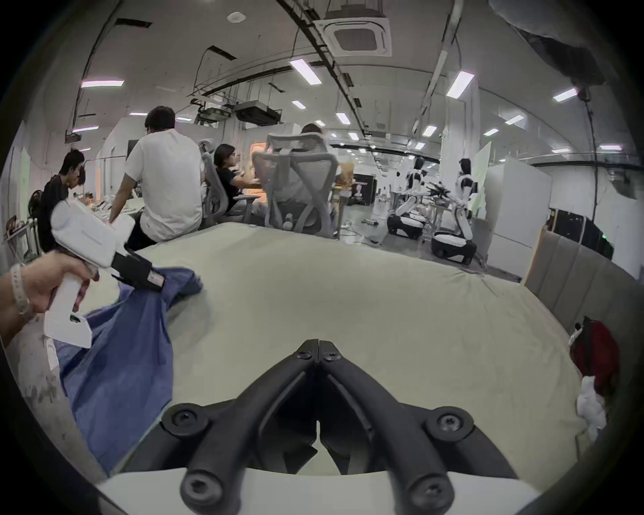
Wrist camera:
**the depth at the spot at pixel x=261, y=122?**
Approximately 5.646 metres.

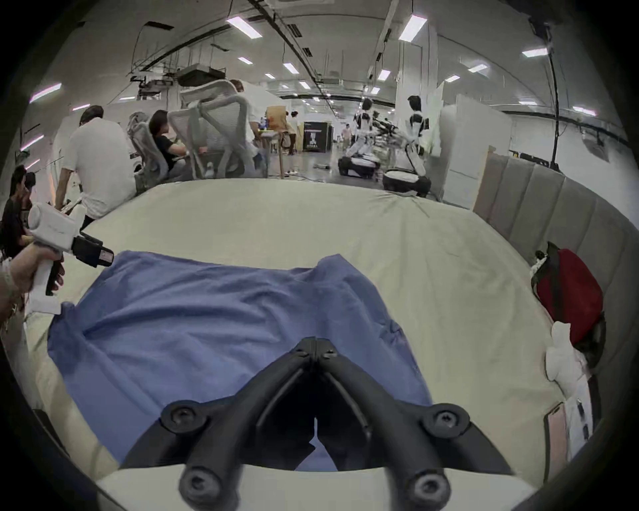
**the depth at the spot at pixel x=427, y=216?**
Approximately 0.596 metres.

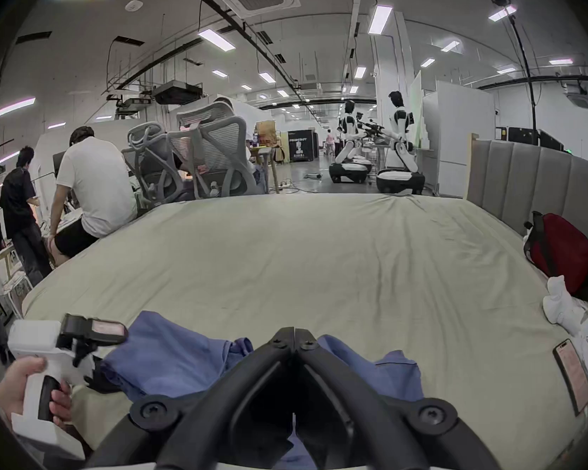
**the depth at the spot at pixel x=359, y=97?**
Approximately 5.994 metres.

